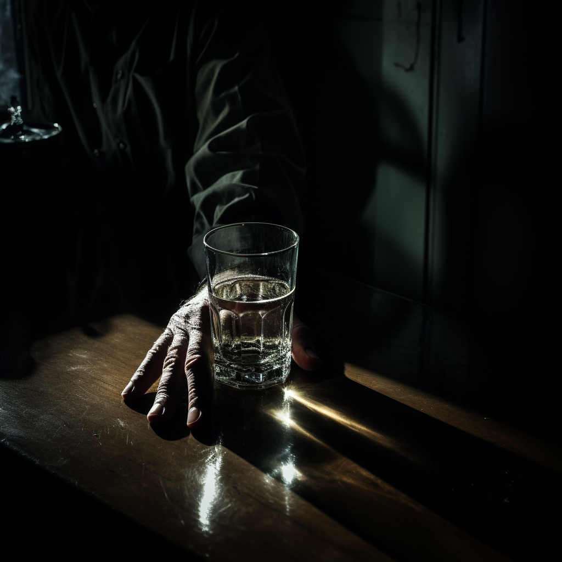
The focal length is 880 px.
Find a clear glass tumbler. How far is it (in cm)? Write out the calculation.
Position in the image: (252, 302)
Endpoints: (252, 223), (252, 388)
Apparent size = 388 - 223 = 165 px
Real size ~ 14.0 cm
Distance from the camera = focal length * real size / apparent size = 880 * 14.0 / 165 = 74.7 cm
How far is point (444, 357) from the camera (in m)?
0.79
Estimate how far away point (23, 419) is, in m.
0.69
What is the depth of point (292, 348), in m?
0.78
